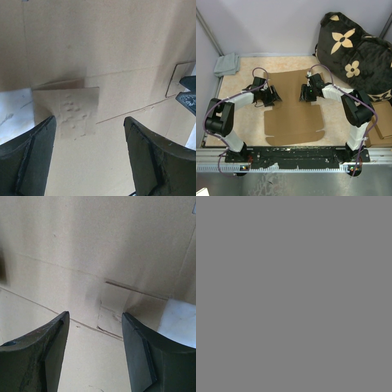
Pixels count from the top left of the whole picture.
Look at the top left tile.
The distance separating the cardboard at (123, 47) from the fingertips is 8.0 centimeters.
